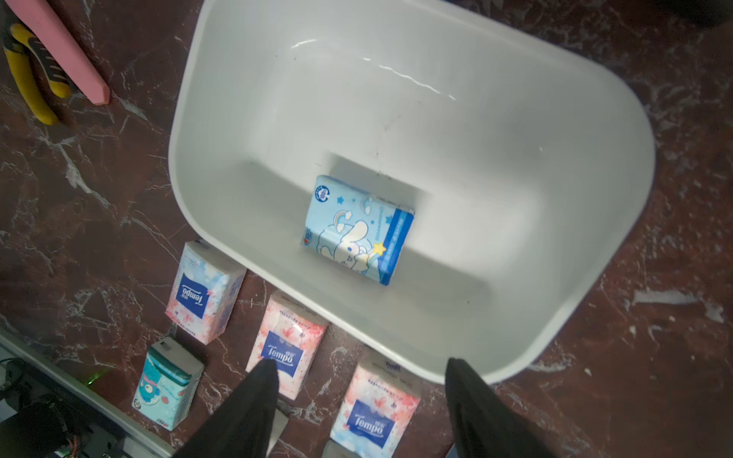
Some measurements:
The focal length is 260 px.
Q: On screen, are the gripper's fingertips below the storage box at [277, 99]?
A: yep
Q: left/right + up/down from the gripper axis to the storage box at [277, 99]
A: left: 2.7 inches, up: 3.1 inches
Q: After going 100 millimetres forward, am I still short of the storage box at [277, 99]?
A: yep
